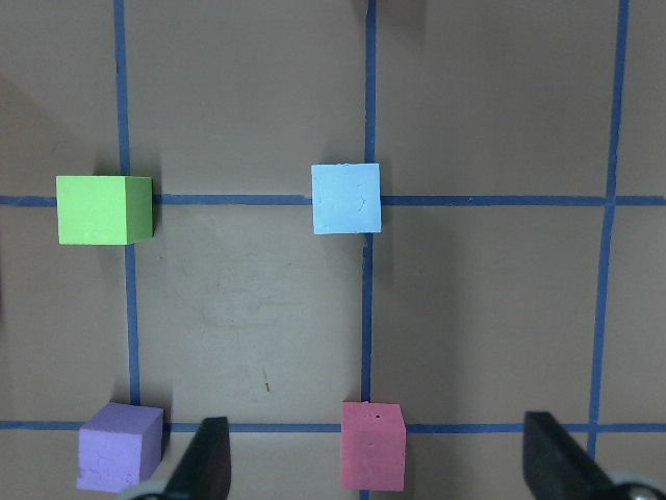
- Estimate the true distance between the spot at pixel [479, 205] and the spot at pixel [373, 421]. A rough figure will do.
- 24 cm
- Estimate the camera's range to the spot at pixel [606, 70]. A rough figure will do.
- 46 cm
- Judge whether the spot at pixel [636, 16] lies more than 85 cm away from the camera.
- No
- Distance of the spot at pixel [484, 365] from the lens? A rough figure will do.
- 50 cm
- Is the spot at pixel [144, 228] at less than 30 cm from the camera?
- No
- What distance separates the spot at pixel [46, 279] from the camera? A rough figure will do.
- 49 cm
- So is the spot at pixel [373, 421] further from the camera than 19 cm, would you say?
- Yes
